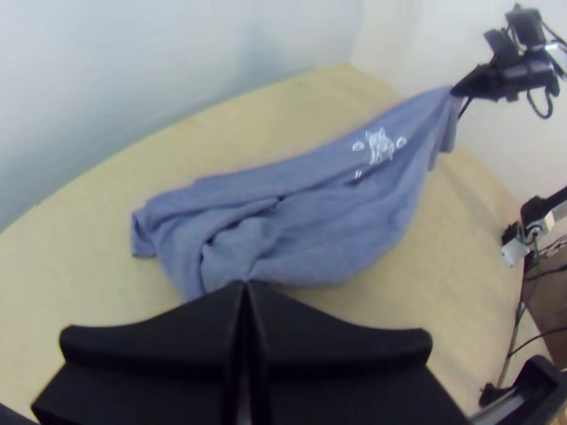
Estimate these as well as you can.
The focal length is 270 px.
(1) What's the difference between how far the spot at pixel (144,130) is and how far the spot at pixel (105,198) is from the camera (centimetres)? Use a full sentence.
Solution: From the camera, the spot at pixel (144,130) is more distant than the spot at pixel (105,198) by 18.7 cm.
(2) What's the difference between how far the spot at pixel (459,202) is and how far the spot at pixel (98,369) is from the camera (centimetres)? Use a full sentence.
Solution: From the camera, the spot at pixel (459,202) is more distant than the spot at pixel (98,369) by 47.5 cm.
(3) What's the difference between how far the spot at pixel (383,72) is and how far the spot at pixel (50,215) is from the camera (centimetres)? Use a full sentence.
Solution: From the camera, the spot at pixel (383,72) is more distant than the spot at pixel (50,215) by 86.7 cm.
